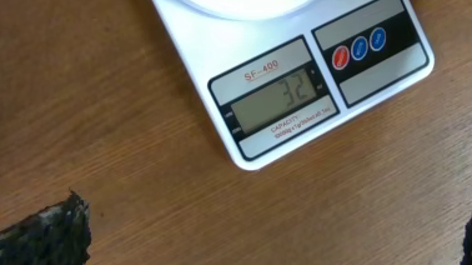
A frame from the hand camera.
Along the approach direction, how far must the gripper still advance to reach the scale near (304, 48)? 17.1cm
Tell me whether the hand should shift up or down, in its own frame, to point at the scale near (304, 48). down
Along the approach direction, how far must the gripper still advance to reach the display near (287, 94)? 15.6cm
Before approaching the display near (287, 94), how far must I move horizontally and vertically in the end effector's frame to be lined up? right: 0.3cm and down: 4.6cm
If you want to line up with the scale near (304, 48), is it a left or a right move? right
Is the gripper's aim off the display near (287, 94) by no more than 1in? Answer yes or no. no
